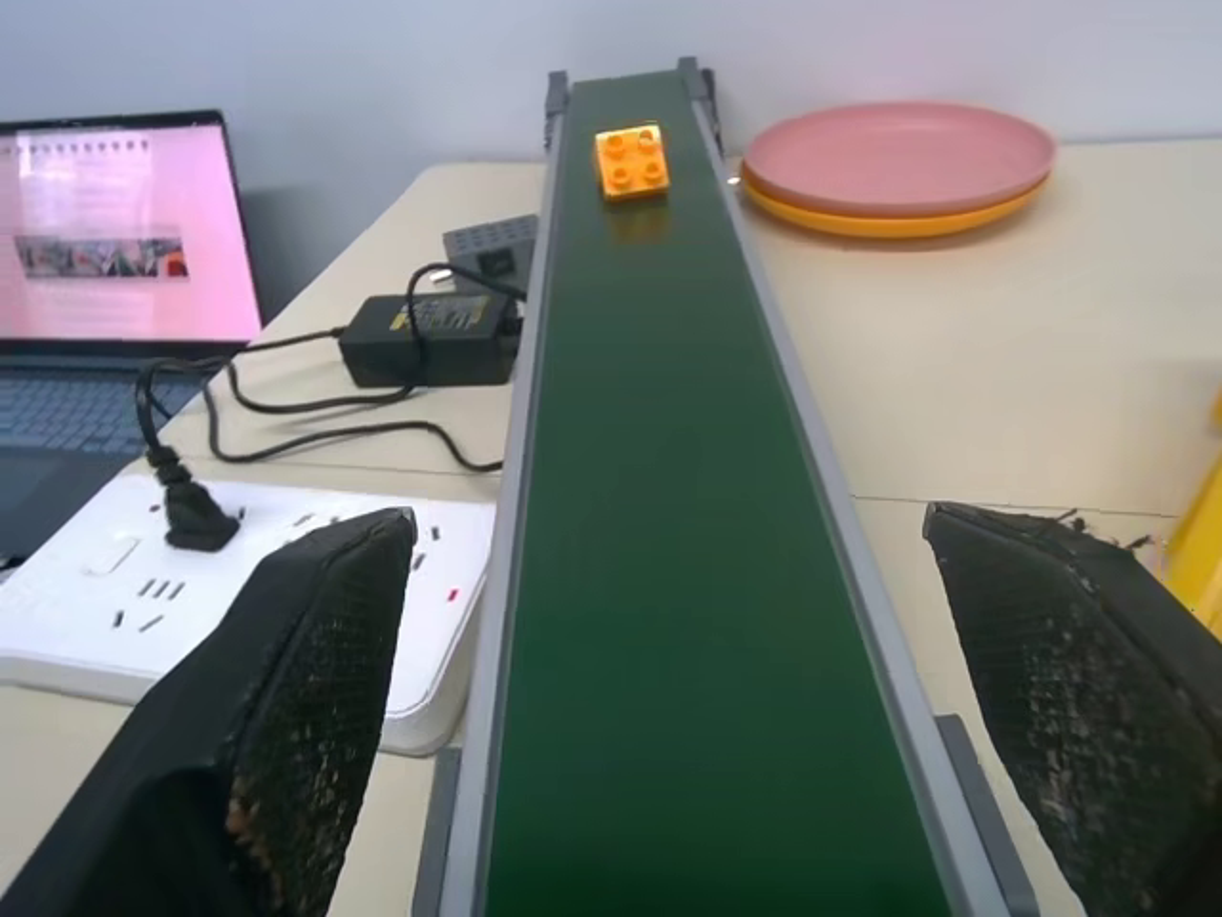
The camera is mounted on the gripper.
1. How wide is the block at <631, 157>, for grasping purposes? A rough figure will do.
~3 cm
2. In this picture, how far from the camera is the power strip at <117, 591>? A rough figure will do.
~28 cm
